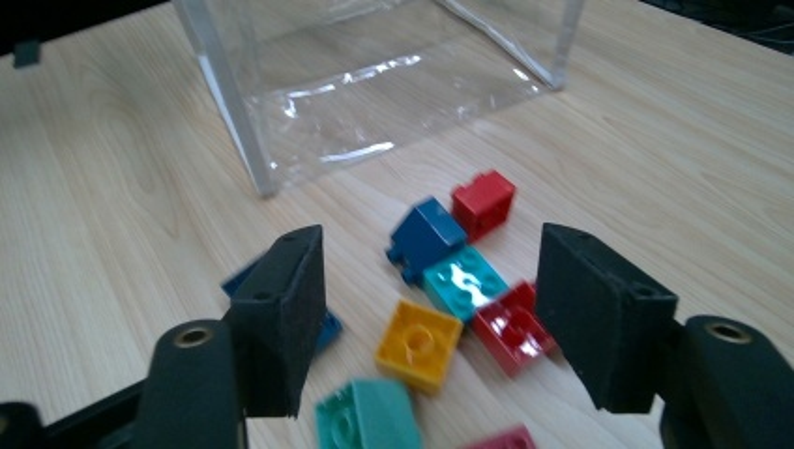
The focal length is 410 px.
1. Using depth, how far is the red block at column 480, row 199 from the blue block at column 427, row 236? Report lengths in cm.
3.6 cm.
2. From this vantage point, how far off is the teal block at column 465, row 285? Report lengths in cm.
20.5 cm.
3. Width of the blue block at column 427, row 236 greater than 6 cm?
No.
